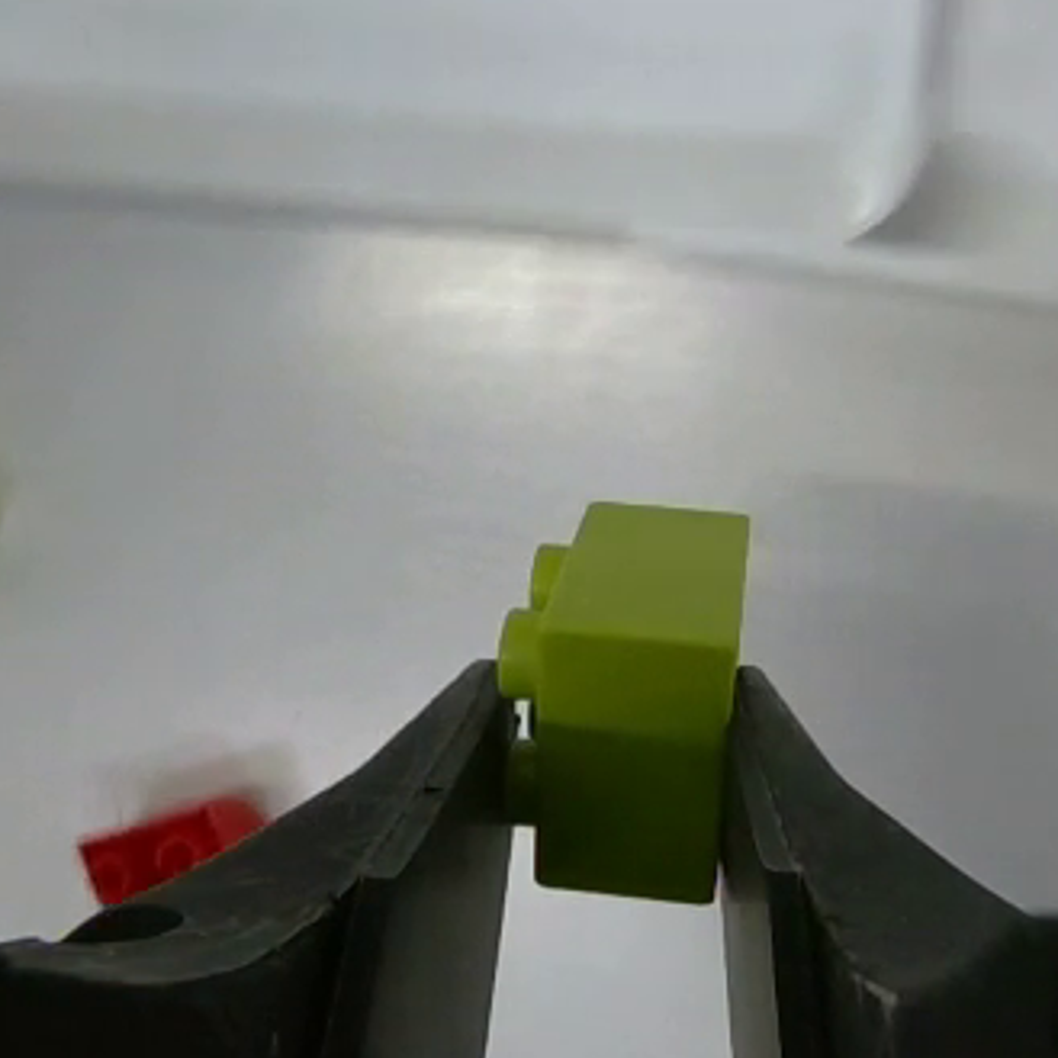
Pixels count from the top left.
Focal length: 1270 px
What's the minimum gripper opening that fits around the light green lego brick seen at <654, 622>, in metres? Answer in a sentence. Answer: The real-world width of the light green lego brick seen at <654, 622> is close to 0.023 metres.
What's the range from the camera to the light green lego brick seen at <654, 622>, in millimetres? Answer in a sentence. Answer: The light green lego brick seen at <654, 622> is at a depth of 118 millimetres.
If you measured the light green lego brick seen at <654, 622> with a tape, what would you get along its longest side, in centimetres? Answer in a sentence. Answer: End to end, the light green lego brick seen at <654, 622> spans about 4.2 centimetres.
